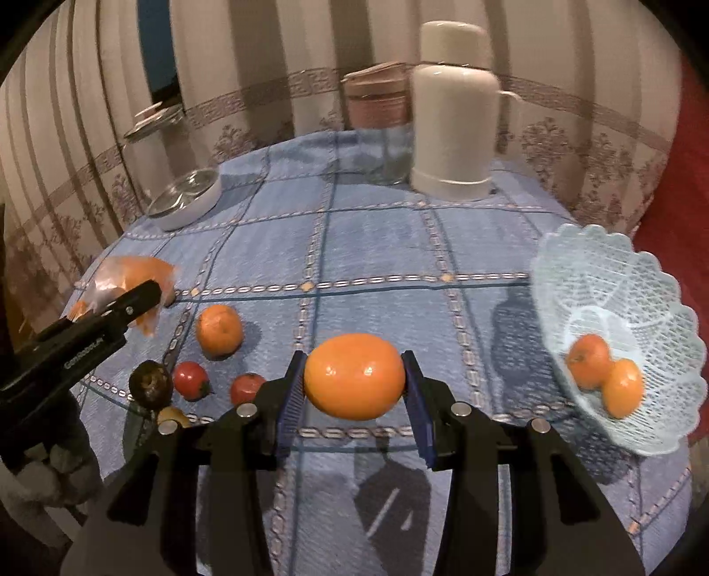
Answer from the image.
Depth estimate for the surface at 493,200, please. Give it in cm.
About 32.8 centimeters.
In this image, which is closer: the surface at 311,117 or the surface at 151,120?
The surface at 151,120.
Judging from the image, how far is the surface at 284,446 from the surface at 493,200 (cm)?
About 37.9 centimeters.
Compute the depth of the surface at 284,446 in camera coordinates. Give it in cm.
About 7.1 centimeters.
What's the straight distance from the surface at 432,277 over to the surface at 311,117 (cm)?
About 37.3 centimeters.
Judging from the image, how far is the surface at 397,390 from the surface at 151,120 (cm)?
About 44.8 centimeters.
In terms of distance to the camera, which is greater: the surface at 196,192 or the surface at 432,277?
The surface at 196,192.
Give me the depth of the surface at 397,390. Give it in cm.
About 10.1 centimeters.
